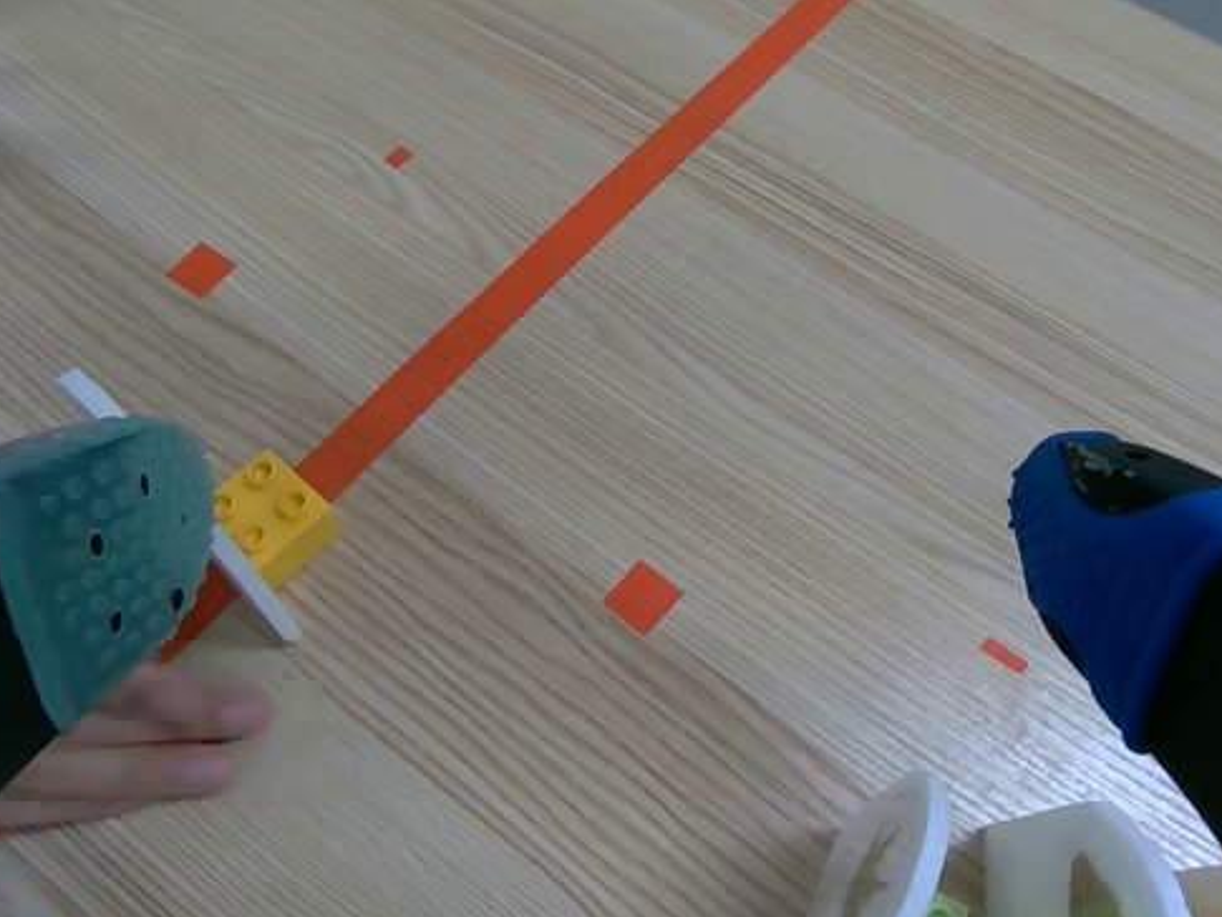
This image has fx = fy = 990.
the small yellow brick_width	1.4 inches
the small yellow brick distance from lens	12.5 inches
